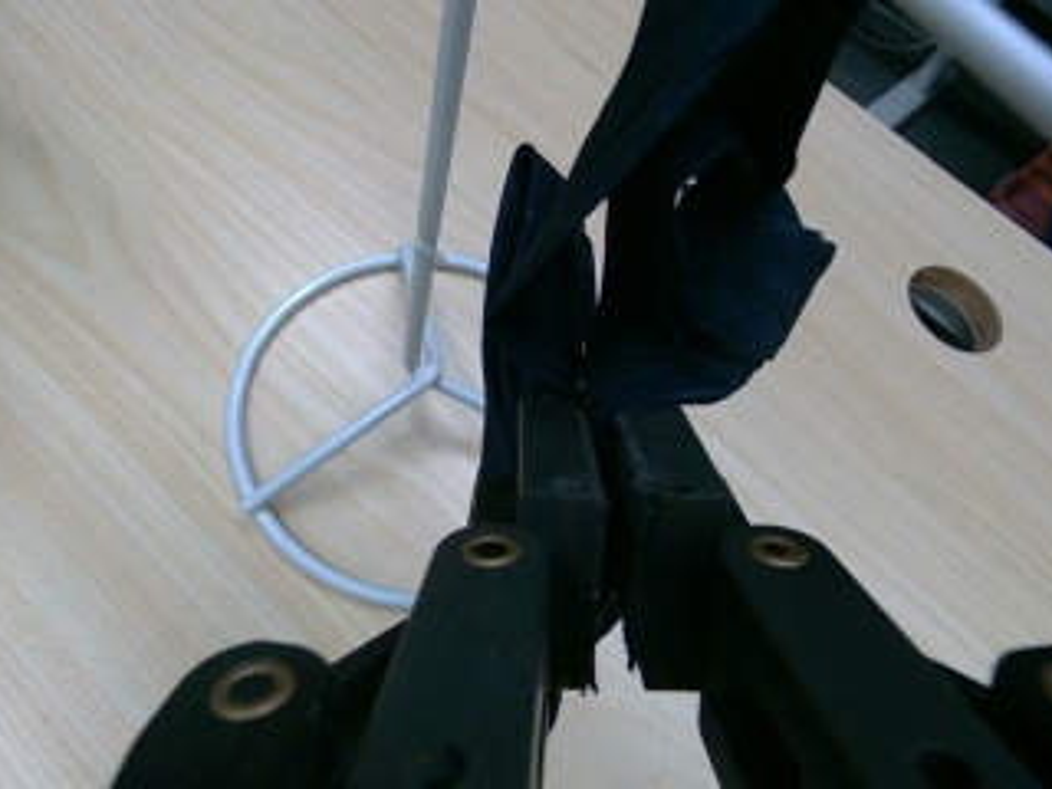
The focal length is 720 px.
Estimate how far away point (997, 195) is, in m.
0.868
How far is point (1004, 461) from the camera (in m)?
0.305
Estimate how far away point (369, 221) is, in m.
0.291
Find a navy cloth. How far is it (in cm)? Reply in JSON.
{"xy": [715, 261], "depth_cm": 10.4}
